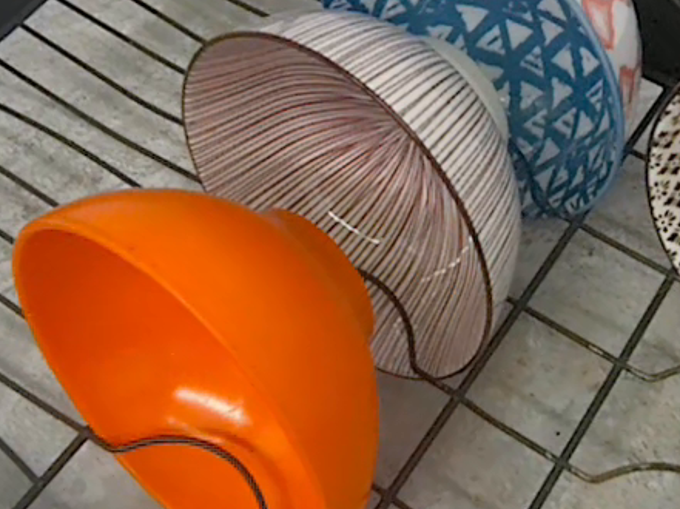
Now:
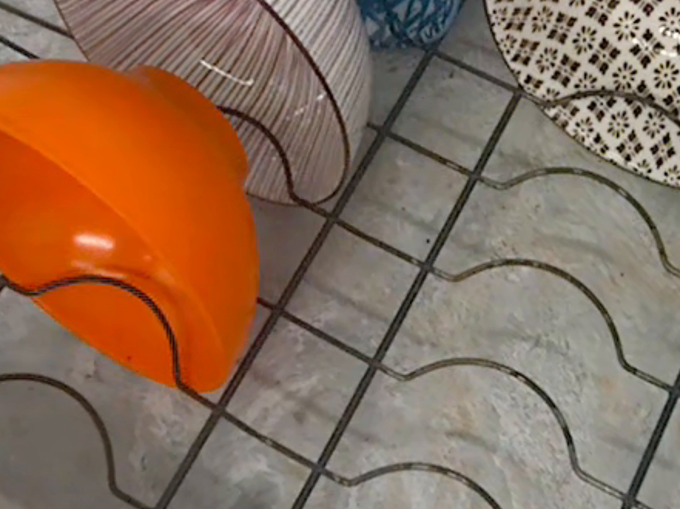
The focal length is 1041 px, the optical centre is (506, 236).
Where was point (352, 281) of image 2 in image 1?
[470, 472]
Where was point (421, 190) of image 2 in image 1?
[553, 376]
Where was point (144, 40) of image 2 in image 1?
[272, 186]
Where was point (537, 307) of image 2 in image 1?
out of view
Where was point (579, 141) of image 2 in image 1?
out of view
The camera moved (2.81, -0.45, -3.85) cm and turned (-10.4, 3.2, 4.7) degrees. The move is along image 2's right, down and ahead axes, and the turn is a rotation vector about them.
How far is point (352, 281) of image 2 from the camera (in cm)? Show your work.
Match in image 1: (470, 472)
Lens distortion: small, but non-square pixels can throw off triangulation
Depth by eye ~ 36.6 cm
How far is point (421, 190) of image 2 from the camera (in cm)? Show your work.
Match in image 1: (553, 376)
Lens distortion: small, but non-square pixels can throw off triangulation
Depth by eye ~ 37.9 cm
